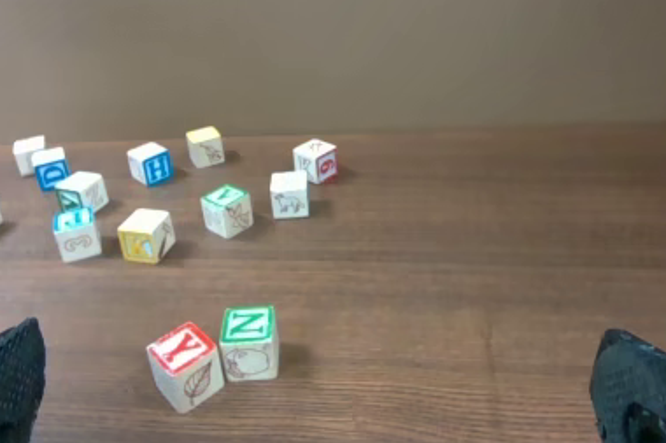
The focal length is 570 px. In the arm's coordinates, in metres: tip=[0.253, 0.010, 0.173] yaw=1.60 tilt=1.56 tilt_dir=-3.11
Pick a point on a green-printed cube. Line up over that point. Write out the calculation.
Green-printed cube: pixel (247, 340)
Where the gripper would land: below the image
Error right in the image ≈ -0.051 m
Error up in the image ≈ 0.172 m
Image right, in the arm's axes = (cos(yaw), sin(yaw)) = (cos(1.60), sin(1.60)) = (-0.029, 1.000)
Image up, in the arm's axes = (-sin(yaw), cos(yaw)) = (-1.000, -0.029)
Move = error right * image right + error up * image up = -0.051 * (-0.029, 1.000) + 0.172 * (-1.000, -0.029) = (-0.171, -0.056) m
Goal = tip + move = (0.253, 0.010) + (-0.171, -0.056) = (0.082, -0.046) m
Distance to move = sqrt((-0.171)^2 + (-0.056)^2) = 0.180 m
Lined up before moving (within 0.02 m)? 0.180 >= 0.02, so no
